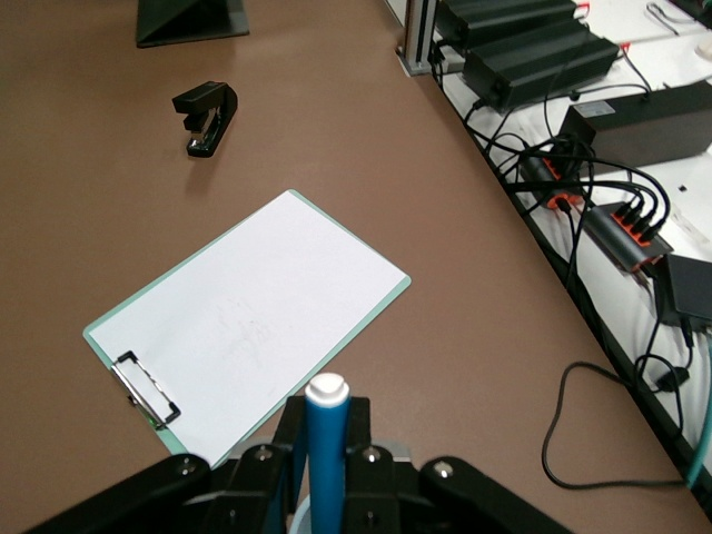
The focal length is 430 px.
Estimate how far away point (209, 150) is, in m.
0.634
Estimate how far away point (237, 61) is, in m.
0.787
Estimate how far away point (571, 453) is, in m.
0.406
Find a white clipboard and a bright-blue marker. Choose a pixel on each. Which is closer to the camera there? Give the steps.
White clipboard: at (249, 322), depth ≈ 47.9 cm
Bright-blue marker: at (328, 444), depth ≈ 15.3 cm
Comparison: 15.3 < 47.9
Closer to the camera: bright-blue marker
